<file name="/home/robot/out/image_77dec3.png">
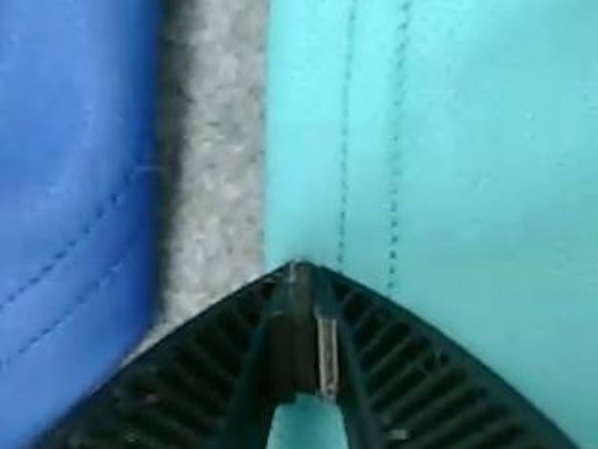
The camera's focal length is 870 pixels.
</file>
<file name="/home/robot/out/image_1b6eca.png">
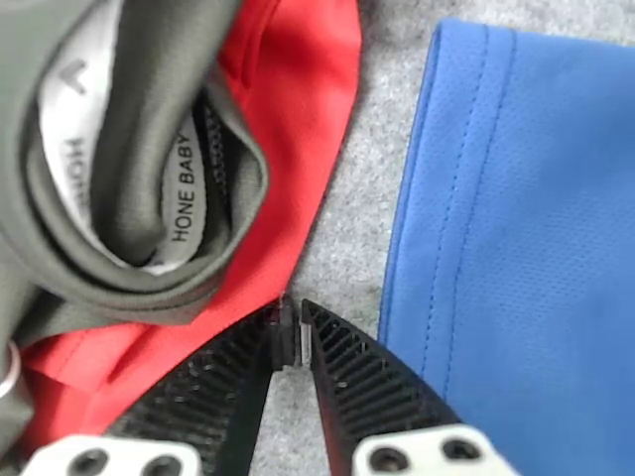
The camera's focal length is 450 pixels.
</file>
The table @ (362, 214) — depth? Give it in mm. About 121 millimeters
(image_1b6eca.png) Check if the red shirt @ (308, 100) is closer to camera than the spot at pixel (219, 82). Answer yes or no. No
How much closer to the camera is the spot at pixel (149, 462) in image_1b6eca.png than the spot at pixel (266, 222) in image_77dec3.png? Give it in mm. 51 millimeters
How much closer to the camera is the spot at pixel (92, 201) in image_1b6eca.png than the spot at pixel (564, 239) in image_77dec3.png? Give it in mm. 37 millimeters
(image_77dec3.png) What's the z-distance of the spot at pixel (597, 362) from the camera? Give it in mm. About 119 millimeters
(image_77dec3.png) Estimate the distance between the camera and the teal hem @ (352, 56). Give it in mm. About 111 millimeters
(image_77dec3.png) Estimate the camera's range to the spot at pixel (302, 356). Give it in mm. About 115 millimeters
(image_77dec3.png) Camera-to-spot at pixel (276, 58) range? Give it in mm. About 113 millimeters
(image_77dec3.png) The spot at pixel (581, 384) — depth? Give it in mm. About 120 millimeters
